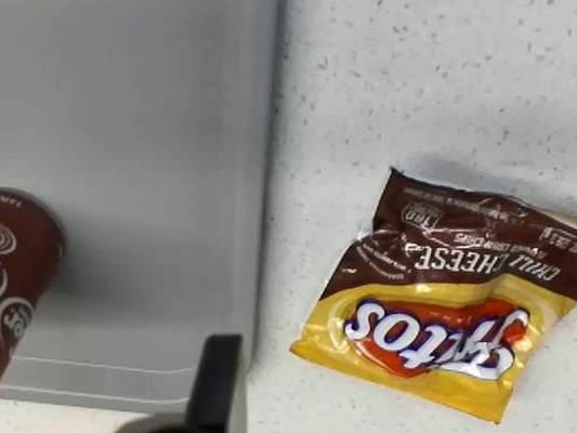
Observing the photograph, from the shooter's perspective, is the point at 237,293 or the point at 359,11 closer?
the point at 359,11

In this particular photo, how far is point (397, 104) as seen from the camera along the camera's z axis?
35.7cm

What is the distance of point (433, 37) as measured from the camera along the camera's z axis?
0.339 meters

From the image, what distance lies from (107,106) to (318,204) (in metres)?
0.109

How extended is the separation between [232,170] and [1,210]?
0.361ft

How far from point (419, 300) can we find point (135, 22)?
18.2 cm

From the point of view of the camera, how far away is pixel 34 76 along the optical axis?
36.2 centimetres

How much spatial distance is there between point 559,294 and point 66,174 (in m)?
0.246

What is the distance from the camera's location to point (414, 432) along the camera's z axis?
47.3cm

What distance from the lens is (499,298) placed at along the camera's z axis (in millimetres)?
386

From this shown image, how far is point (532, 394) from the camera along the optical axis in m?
0.447

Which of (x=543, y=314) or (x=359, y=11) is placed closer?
(x=359, y=11)

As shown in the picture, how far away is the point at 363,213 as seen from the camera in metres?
0.390

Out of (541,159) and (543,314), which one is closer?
(541,159)

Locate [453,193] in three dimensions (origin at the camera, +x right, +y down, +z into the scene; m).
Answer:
(0.072, -0.010, 0.347)

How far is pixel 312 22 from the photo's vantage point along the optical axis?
1.114ft

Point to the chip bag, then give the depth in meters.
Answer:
(464, 291), 0.371 meters

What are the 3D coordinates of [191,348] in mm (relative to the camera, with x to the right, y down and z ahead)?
(-55, 75, 446)
